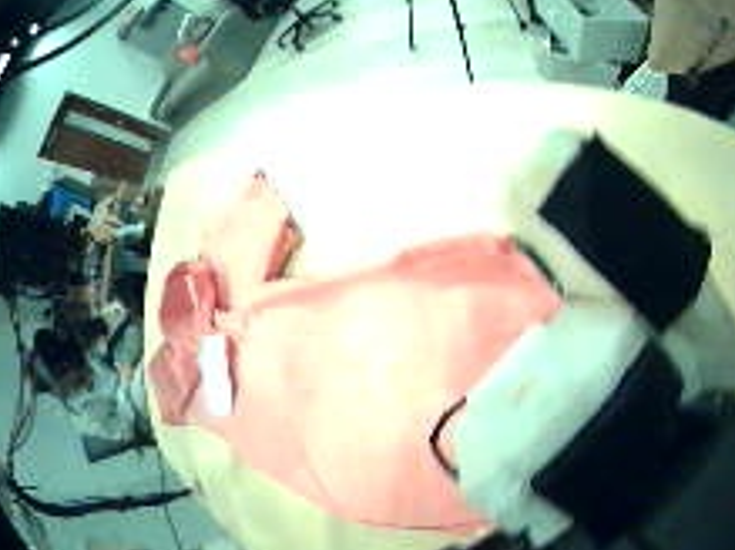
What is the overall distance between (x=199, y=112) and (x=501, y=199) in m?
4.320

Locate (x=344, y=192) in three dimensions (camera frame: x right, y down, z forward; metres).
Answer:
(-0.024, -0.078, 0.237)

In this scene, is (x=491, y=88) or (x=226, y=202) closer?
(x=491, y=88)

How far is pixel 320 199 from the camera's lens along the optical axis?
0.826 ft

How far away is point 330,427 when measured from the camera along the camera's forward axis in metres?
0.211

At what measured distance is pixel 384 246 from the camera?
0.210 metres

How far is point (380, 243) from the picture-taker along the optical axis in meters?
0.212

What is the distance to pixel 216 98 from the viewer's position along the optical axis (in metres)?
2.577

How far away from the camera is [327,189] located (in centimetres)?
24.9

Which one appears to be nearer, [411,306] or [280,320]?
[411,306]

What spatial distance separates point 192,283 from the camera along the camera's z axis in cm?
30.9

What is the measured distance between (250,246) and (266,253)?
0.066m

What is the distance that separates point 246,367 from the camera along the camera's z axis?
0.253 metres

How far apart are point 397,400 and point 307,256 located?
0.518 feet

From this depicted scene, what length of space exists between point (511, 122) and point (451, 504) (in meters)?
0.320

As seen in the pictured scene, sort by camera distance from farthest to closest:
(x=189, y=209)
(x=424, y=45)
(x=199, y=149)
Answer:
(x=199, y=149) > (x=424, y=45) > (x=189, y=209)

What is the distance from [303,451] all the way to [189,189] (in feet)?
1.651

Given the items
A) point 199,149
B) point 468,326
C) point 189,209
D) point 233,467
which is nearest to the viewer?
point 468,326

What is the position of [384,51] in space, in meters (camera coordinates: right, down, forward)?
(0.055, -1.365, 1.229)

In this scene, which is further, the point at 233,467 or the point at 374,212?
the point at 233,467

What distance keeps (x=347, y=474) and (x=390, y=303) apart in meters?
0.172

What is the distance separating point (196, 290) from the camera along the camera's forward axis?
0.306 metres

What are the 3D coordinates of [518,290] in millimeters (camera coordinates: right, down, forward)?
(101, 10, 152)
